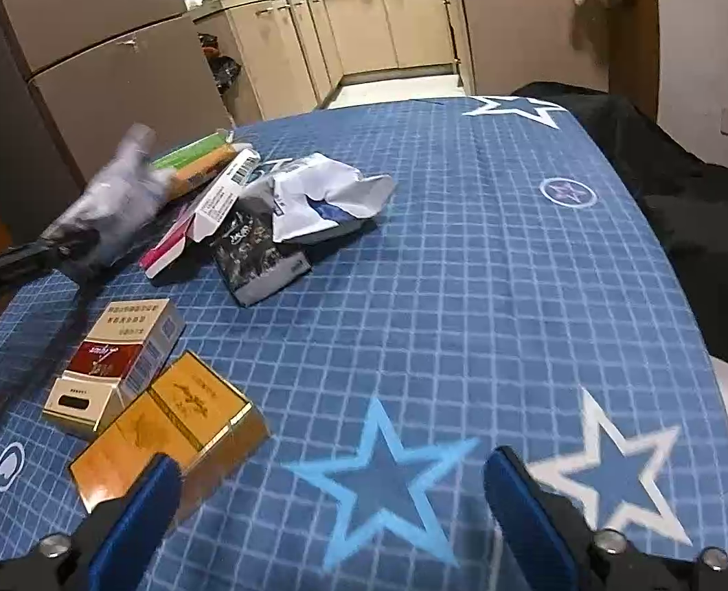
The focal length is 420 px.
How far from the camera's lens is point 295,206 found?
0.246m

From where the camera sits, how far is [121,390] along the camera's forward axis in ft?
0.593

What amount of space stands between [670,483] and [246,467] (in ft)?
0.573

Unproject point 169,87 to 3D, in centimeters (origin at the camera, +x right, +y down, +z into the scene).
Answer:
(-46.8, -53.6, 87.8)

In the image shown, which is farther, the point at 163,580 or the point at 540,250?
the point at 540,250

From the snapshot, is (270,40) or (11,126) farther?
(270,40)

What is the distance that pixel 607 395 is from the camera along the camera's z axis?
0.153m

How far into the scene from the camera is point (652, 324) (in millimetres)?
174

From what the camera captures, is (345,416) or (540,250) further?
(540,250)

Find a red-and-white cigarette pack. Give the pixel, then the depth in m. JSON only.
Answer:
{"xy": [117, 360], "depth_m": 0.194}

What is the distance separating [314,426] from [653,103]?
1374 millimetres

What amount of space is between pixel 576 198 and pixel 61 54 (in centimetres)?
88.5

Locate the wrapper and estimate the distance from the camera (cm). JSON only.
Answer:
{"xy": [110, 211], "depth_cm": 27.4}

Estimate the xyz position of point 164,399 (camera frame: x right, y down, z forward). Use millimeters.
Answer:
(-88, 45, 167)

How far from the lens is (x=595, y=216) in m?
0.244

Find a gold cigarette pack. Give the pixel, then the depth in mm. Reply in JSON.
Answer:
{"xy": [172, 430], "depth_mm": 154}

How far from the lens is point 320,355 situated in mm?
199

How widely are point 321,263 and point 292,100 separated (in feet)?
6.092

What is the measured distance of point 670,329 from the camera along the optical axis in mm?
170

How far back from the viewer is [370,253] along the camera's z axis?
0.252m
